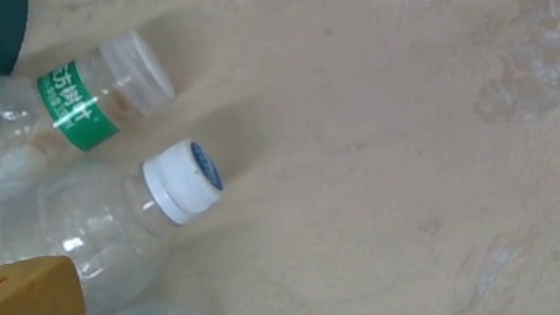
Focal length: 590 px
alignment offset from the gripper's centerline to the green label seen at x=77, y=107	13 cm left / 6 cm down
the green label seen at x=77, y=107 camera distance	27 cm
